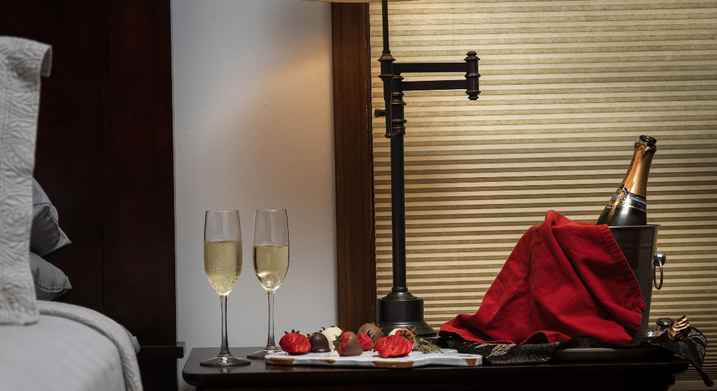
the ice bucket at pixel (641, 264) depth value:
149.0 centimetres.
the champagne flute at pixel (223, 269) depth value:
144.9 centimetres.
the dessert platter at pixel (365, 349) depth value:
145.1 centimetres.
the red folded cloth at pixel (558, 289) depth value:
147.4 centimetres.
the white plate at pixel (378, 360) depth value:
136.5 centimetres.
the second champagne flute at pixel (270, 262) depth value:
148.1 centimetres.
